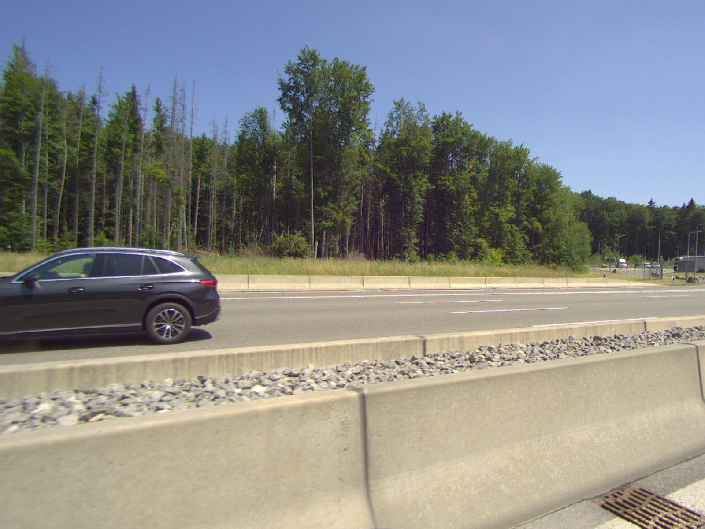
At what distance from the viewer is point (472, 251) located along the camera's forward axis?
240ft

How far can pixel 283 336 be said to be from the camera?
28.6 feet

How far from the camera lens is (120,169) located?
204 feet

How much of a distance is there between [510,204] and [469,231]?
1007cm

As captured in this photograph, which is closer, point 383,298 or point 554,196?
point 383,298

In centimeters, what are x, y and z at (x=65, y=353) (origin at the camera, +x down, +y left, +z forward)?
(131, 438, 698)

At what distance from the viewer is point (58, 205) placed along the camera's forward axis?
215 feet

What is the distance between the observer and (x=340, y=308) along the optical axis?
13647 mm

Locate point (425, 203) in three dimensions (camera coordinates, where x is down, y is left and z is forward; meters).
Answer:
(-10.05, -12.80, 74.29)

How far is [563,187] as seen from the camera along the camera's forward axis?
72.4 meters

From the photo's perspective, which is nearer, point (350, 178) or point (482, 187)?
point (350, 178)

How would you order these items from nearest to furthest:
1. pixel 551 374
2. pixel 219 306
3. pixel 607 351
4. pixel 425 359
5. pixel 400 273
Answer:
pixel 551 374, pixel 425 359, pixel 607 351, pixel 219 306, pixel 400 273

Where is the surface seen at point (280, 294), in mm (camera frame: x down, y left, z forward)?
(589, 1457, 9017)

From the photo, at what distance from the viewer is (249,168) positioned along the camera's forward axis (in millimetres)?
62283

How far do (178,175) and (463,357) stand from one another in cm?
6651

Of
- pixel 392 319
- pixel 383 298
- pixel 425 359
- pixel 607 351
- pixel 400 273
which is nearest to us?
pixel 425 359

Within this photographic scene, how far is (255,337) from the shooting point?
8.51 m

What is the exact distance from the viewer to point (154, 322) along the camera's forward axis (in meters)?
7.88

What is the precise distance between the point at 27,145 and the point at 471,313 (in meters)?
54.2

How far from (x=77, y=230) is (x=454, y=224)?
57.7 metres

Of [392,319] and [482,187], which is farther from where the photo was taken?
[482,187]

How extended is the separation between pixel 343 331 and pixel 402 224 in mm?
53974

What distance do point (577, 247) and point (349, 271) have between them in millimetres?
55479
